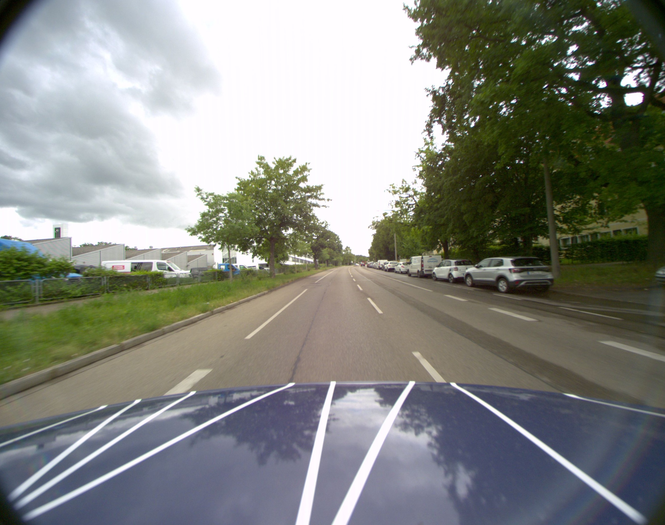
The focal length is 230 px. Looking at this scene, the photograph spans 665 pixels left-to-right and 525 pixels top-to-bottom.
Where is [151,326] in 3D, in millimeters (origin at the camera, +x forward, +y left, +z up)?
(5348, 4175, -1400)

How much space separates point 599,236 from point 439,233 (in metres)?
16.4

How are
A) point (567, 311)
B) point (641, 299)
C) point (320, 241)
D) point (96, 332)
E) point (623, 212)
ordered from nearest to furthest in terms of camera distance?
point (96, 332)
point (567, 311)
point (641, 299)
point (623, 212)
point (320, 241)

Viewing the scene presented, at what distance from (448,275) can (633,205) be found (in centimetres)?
815

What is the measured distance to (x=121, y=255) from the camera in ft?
157

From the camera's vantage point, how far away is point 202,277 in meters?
19.3

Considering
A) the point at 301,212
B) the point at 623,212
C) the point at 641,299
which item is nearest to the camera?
the point at 641,299

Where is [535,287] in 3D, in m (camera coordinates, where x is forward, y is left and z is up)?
(9.24, -7.99, -0.90)

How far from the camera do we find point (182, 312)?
727 centimetres

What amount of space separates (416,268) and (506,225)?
7568 millimetres

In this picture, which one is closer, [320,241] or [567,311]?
[567,311]

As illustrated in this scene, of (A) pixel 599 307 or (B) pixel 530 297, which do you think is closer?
(A) pixel 599 307

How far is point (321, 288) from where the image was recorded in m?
15.8

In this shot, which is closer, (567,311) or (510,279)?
(567,311)

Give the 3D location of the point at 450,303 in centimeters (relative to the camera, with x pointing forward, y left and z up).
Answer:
(915, -456, -151)

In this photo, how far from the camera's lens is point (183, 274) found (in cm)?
1931

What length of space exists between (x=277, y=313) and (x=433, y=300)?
6562 mm

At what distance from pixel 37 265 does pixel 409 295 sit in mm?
15440

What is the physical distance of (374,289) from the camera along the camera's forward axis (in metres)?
14.5

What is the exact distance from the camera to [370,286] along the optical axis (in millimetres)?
16413

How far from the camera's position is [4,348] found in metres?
3.83

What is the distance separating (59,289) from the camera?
9364mm

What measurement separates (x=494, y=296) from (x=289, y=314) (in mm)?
8818
